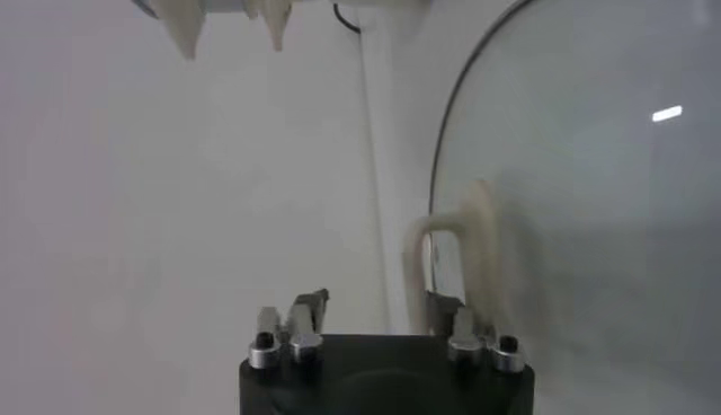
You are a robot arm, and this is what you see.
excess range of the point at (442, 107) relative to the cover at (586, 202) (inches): 5
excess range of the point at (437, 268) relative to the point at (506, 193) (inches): 5
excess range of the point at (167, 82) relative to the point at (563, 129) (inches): 15
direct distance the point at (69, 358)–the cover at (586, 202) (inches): 25
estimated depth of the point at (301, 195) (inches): 22
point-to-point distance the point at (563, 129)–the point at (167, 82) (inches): 22
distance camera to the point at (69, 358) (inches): 19
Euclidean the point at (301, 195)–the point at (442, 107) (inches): 12
